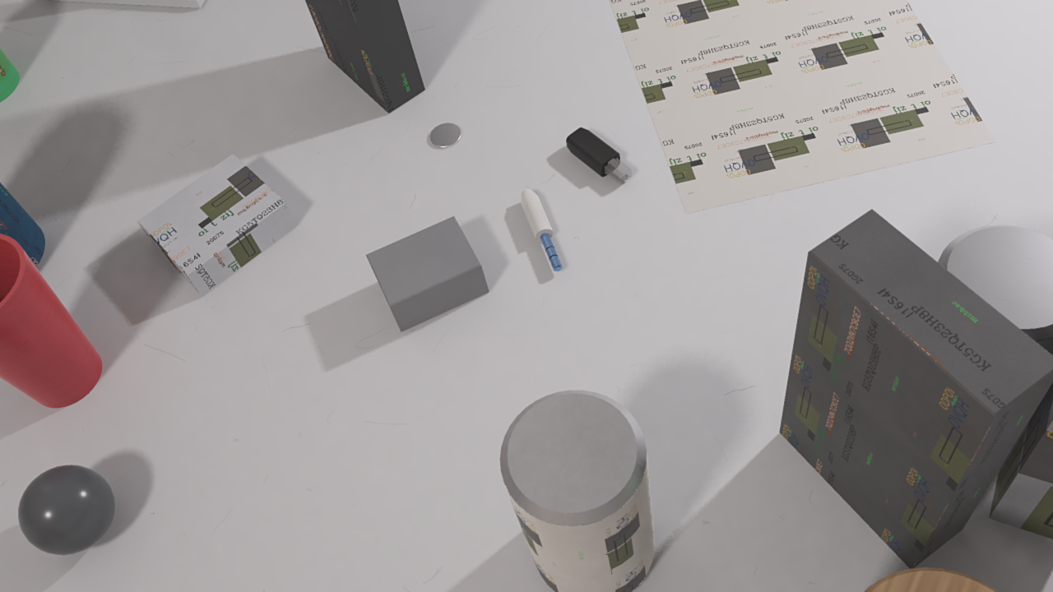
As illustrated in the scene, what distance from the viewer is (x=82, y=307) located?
2.255 ft

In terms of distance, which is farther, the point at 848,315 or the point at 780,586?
the point at 780,586

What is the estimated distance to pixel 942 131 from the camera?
66.9 cm

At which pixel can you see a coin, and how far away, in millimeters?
(445, 135), 728 millimeters

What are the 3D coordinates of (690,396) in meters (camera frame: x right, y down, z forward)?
(0.097, 0.059, 0.584)

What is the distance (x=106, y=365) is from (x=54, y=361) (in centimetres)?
5.2

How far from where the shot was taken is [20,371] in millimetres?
595

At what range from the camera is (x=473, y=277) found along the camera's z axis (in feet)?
2.057

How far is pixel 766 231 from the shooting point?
2.110 ft

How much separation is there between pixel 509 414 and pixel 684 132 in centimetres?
24.6

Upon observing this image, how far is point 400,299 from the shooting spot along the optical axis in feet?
2.014

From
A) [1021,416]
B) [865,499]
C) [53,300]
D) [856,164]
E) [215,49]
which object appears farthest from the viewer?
[215,49]

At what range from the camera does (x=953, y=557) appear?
1.680 feet

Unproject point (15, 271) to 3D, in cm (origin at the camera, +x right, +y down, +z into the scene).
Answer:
(-31.2, -1.5, 60.6)

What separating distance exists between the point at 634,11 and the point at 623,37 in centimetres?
3.0

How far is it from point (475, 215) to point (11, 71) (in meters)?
0.438

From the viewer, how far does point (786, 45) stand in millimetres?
734

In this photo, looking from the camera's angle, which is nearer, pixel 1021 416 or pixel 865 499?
pixel 1021 416

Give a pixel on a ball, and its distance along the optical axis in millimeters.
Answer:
(67, 510), 548 millimeters
